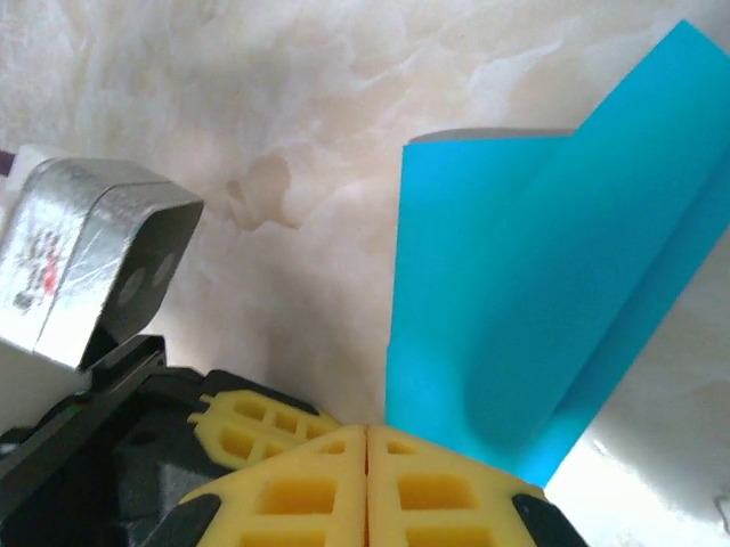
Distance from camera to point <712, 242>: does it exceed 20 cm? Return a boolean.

false

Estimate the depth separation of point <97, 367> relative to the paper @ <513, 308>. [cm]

4.1 cm

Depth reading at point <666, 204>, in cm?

8.0 cm

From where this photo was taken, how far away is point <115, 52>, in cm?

23.6 cm

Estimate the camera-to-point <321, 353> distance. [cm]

15.5 cm

